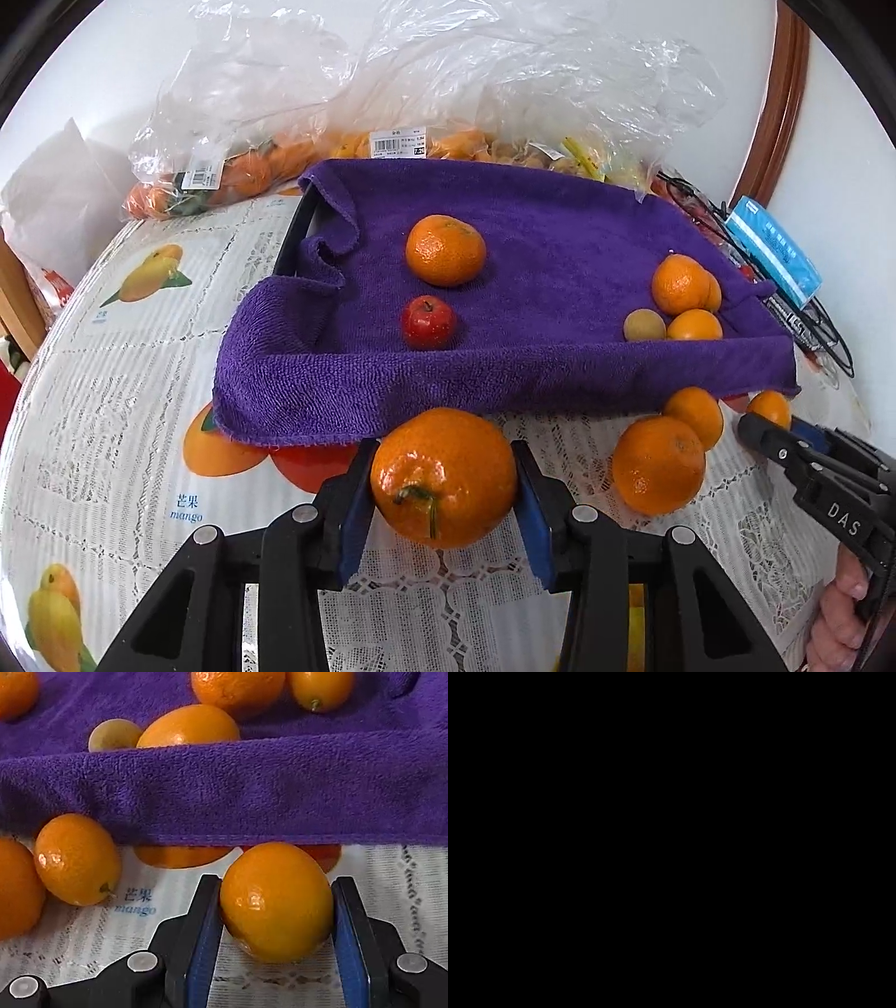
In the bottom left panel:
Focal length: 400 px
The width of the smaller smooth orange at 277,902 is 1.2 inches.
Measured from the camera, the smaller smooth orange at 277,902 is 3.8 inches away.
